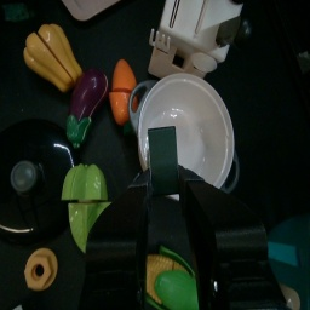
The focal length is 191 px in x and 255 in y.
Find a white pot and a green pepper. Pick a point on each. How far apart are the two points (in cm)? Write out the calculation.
White pot: pixel (194, 115), depth ≈ 24.7 cm
Green pepper: pixel (85, 200), depth ≈ 20.1 cm
Gap across the image ≈ 14.5 cm
Depth gap = 24.7 - 20.1 = 4.6 cm
Total distance = sqrt(gap across the image^2 + depth gap^2) = sqrt(14.5^2 + 4.6^2) = 15.2 cm
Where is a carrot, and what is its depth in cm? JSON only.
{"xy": [121, 92], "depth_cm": 24.4}
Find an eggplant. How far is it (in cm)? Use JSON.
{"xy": [87, 103], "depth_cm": 22.9}
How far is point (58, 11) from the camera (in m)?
0.272
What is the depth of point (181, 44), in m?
0.194
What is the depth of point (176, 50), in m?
0.210
